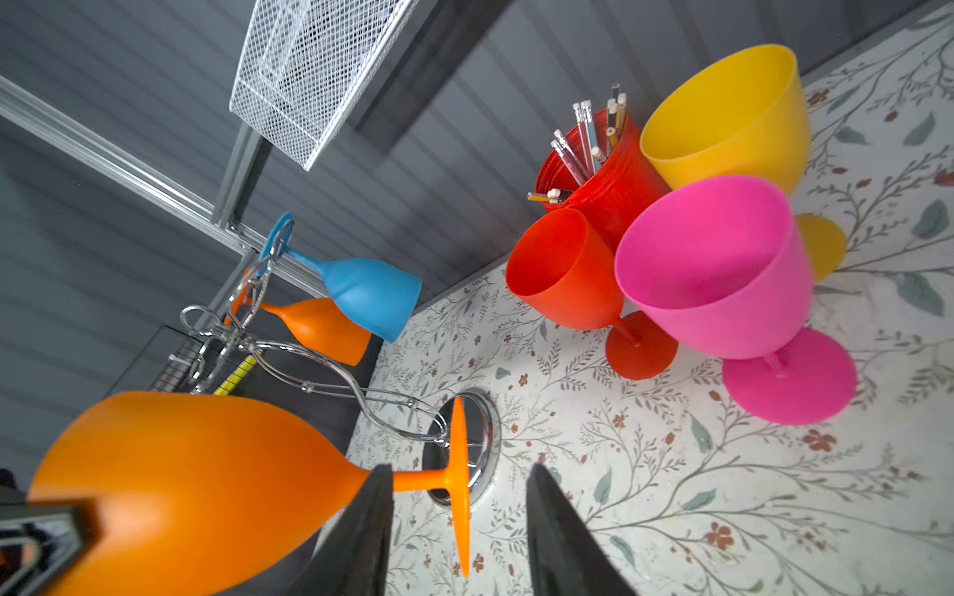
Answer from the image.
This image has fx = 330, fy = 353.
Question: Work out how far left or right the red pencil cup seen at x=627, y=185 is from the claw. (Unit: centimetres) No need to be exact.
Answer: Right by 16 cm

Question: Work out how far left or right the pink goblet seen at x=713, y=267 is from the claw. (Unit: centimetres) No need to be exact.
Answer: Right by 18 cm

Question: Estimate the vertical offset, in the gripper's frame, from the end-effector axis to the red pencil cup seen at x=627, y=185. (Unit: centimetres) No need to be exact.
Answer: Up by 3 cm

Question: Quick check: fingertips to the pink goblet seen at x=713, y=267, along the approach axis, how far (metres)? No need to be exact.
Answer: ~0.15 m

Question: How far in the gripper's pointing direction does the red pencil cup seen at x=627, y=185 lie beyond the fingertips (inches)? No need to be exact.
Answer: ~10 in

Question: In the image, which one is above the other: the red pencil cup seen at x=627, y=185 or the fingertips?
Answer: The red pencil cup seen at x=627, y=185

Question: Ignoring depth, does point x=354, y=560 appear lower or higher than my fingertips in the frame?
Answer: Lower

